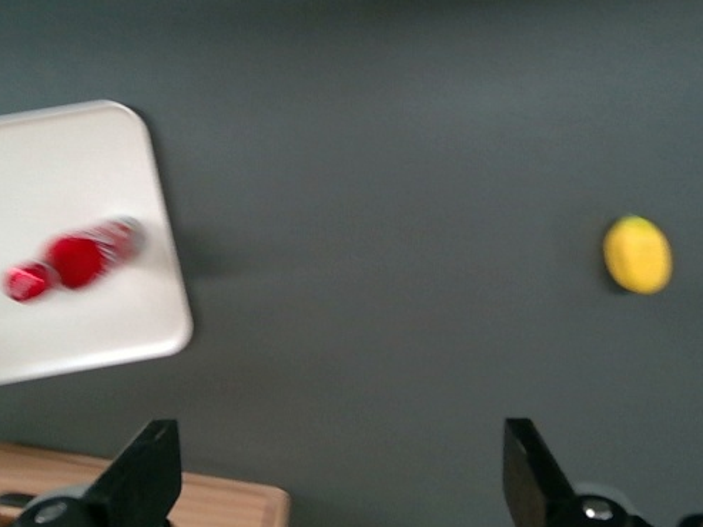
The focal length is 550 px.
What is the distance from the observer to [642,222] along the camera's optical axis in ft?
1.883

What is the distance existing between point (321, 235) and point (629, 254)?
0.326 m

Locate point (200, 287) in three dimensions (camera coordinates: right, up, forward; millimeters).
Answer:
(-162, -25, 596)

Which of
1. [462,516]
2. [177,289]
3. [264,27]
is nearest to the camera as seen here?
[264,27]

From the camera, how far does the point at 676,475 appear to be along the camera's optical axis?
2.176 ft

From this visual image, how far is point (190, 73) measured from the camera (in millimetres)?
552

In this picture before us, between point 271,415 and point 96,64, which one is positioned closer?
point 96,64

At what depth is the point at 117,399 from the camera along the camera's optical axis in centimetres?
61.5

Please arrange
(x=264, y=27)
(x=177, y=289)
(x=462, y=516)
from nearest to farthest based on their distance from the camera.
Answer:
(x=264, y=27) < (x=177, y=289) < (x=462, y=516)

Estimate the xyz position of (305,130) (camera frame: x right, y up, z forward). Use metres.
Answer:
(-0.047, 0.139, 0.569)

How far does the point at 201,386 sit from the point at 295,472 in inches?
5.78

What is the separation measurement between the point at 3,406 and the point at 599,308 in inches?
26.34

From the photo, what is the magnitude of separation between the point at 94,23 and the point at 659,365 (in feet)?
2.358

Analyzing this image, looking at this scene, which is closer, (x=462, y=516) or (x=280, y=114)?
(x=280, y=114)

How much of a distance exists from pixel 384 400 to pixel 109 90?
44.2 cm

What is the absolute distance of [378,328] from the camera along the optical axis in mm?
613

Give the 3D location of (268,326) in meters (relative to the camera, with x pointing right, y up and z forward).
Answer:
(-0.090, -0.069, 0.608)

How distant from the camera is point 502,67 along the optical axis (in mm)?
563

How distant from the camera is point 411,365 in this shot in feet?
2.043

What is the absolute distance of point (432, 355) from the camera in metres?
0.621

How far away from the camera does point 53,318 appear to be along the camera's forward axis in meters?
0.594

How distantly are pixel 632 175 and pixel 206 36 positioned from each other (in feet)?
1.564

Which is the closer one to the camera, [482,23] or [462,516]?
[482,23]
